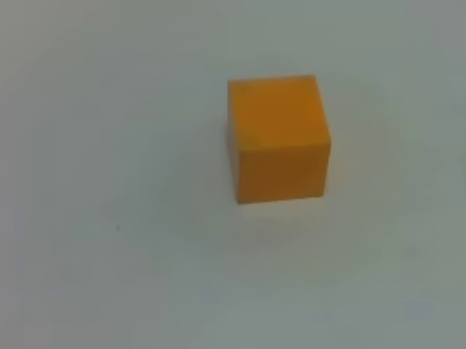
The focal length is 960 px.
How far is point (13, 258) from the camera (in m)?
0.379
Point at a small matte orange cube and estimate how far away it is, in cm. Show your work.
Location: (280, 141)
Edge pixels: (274, 78), (285, 199)
Size in the image = √((285 - 274)² + (199 - 78)²) = 121 px
Physical size ≈ 5.1 cm
Distance from the camera = focal length × physical size / size in the image = 960 × 5.1 / 121 = 40.5 cm
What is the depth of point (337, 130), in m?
0.439
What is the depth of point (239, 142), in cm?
37.4
